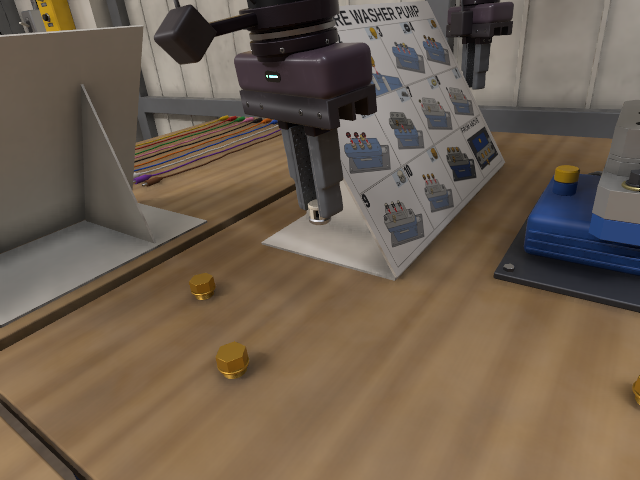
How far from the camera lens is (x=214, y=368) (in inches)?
14.29

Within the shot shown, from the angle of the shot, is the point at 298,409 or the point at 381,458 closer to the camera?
the point at 381,458

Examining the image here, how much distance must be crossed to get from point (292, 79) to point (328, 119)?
4.0 centimetres

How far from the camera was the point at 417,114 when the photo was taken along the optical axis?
0.584 m

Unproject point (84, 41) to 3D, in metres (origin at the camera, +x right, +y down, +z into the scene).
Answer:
(-0.270, -0.228, 0.496)

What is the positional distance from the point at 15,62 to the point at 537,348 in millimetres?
575

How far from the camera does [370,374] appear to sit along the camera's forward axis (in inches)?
13.47

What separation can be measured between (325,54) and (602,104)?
915mm

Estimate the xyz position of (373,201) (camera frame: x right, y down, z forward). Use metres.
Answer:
(0.057, -0.041, 0.463)

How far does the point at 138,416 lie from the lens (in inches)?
12.76

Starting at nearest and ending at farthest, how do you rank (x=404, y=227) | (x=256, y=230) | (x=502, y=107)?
1. (x=404, y=227)
2. (x=256, y=230)
3. (x=502, y=107)

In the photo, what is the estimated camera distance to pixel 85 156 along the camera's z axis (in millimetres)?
593

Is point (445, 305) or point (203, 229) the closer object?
point (445, 305)

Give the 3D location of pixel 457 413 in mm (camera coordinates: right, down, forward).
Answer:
(96, 121, 302)

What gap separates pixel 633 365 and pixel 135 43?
2.051 ft

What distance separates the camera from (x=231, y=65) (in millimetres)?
1486

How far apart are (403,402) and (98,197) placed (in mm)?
519

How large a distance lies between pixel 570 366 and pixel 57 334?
18.05 inches

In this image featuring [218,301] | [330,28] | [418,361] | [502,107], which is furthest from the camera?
[502,107]

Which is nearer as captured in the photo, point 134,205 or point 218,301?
point 218,301

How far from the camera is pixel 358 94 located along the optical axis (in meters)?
0.297

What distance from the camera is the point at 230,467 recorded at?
0.280 metres

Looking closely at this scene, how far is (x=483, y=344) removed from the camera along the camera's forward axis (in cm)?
36.1
